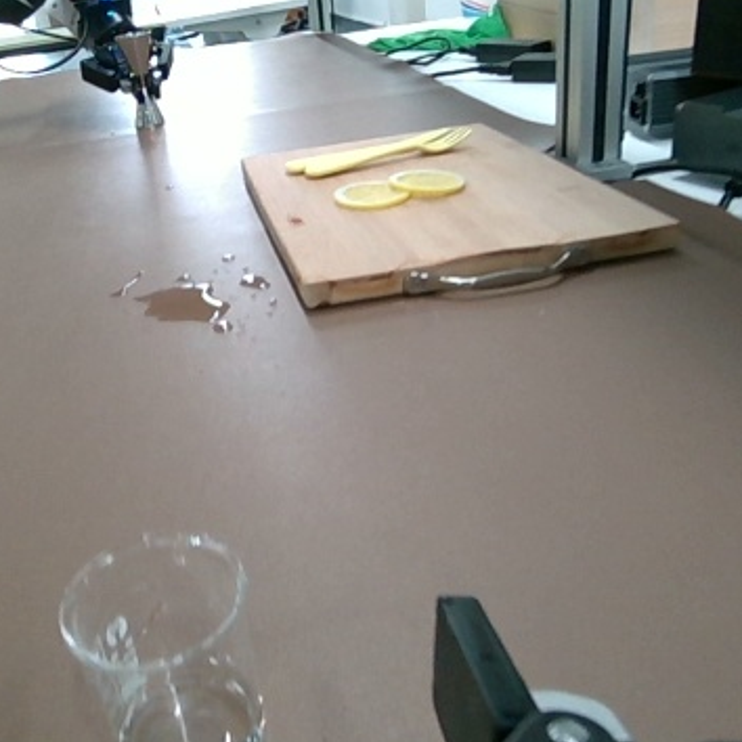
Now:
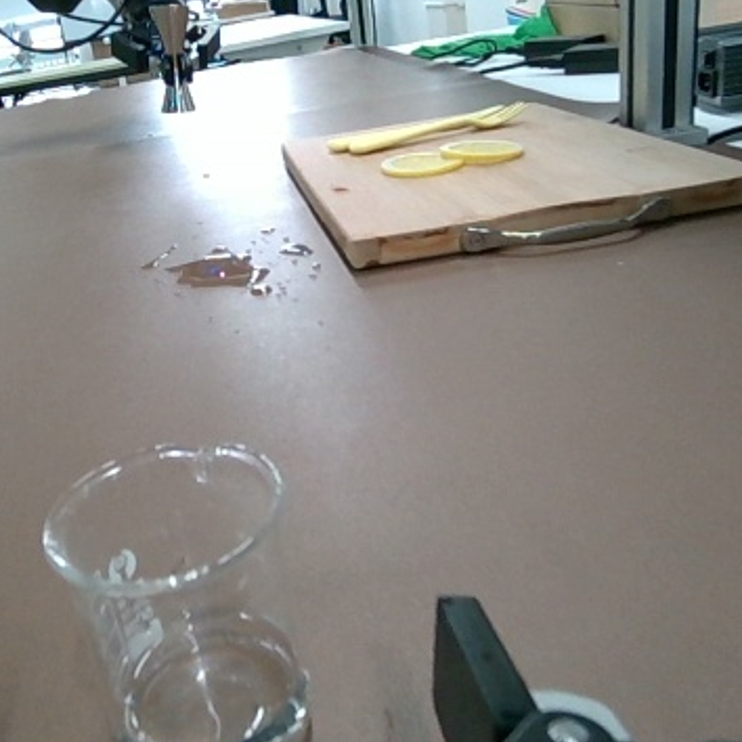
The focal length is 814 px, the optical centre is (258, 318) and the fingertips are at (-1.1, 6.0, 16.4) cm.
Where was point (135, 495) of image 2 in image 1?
[125, 576]
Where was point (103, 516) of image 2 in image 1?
[101, 594]
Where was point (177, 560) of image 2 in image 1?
[160, 624]
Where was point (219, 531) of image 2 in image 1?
[193, 601]
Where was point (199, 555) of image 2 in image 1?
[178, 621]
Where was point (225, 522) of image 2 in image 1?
[198, 594]
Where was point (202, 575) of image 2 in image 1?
[181, 638]
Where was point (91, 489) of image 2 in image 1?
[91, 578]
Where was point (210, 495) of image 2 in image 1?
[186, 574]
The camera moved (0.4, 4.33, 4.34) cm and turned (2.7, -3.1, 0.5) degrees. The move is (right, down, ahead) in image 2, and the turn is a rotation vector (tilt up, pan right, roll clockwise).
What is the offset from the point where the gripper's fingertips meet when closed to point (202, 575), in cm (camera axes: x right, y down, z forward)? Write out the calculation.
Same point in image 1: (181, 638)
Lens distortion: small
With the camera's turn undone = (181, 638) rotated by (-2.7, 3.1, -0.5) degrees = (227, 682)
Disparity in y = 682 - 575 = 107 px
Pixels from centre = 682 - 318 = 364 px
Depth = (focal length * move down - pixels from centre * move ahead) / disparity = (814 * 4.33 - 364 * 4.34) / 107 = (3524.62 - 1579.76) / 107 = 1944.86 / 107 = 18.2 cm
Right of the camera = (x - centre x) * depth / focal length = (202 - 258) * 18.2 / 814 = -1.3 cm
Down from the camera = (y - centre y) * depth / focal length = (575 - 318) * 18.2 / 814 = 5.7 cm
From the fingertips = (right, down, depth) - fingertips = (-1.3, 5.7, 18.2) - (-1.1, 6.0, 16.4) = (-0.2, -0.3, 1.8) cm
Between the fingers? no
